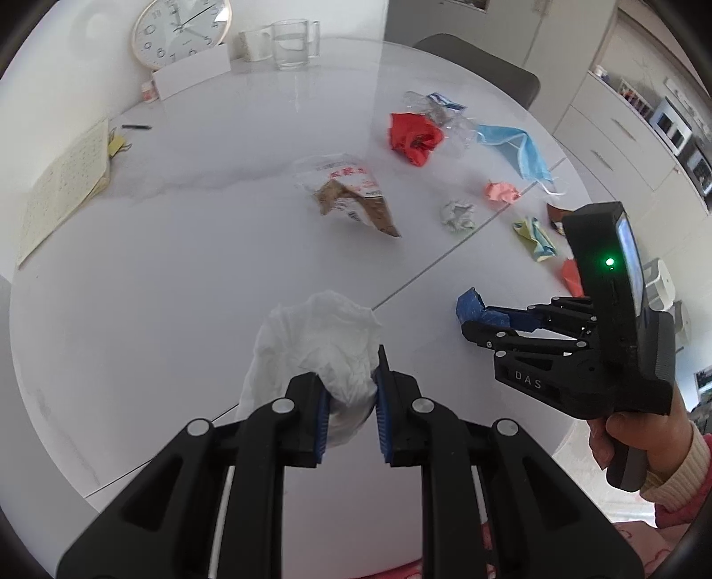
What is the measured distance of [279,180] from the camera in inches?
11.63

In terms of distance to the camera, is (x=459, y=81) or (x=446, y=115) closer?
(x=446, y=115)

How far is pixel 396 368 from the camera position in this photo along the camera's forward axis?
0.218m

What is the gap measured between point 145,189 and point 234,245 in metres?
0.198

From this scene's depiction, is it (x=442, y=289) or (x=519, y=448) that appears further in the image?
(x=442, y=289)

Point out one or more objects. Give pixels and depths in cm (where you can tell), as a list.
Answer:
- wall clock (180, 31)
- dark grey chair (484, 62)
- round white table (187, 232): 25.9 cm

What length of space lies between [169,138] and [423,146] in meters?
0.407

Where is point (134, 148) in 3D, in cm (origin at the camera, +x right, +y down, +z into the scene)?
(-39.3, -25.6, 33.0)

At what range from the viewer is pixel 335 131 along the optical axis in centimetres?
34.3

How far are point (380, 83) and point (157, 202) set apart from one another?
462 mm

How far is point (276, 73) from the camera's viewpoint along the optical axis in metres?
0.443

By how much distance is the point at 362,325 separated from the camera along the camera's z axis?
0.129 metres

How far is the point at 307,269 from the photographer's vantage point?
0.250 meters

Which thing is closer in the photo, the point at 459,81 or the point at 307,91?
the point at 307,91

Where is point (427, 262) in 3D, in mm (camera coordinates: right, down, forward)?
(76, -27, 262)

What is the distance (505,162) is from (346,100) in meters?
0.284

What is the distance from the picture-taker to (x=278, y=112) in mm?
363

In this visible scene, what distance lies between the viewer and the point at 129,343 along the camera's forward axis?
8.02 inches
